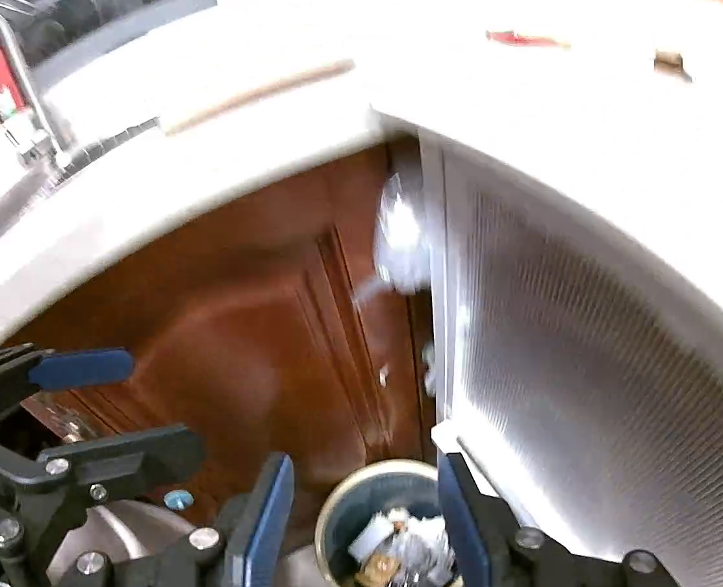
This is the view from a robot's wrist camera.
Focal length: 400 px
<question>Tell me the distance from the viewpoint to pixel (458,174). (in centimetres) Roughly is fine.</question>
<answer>Roughly 21 centimetres from the viewpoint.</answer>
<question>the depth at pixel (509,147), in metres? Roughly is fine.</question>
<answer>Roughly 0.14 metres.</answer>
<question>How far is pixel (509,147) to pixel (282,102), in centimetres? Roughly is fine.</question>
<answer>Estimated: 15 centimetres.</answer>
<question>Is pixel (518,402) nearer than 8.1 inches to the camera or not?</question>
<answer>No.</answer>
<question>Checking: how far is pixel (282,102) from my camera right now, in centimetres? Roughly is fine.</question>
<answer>23 centimetres, roughly.</answer>
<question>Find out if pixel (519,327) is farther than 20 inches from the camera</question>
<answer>No.</answer>
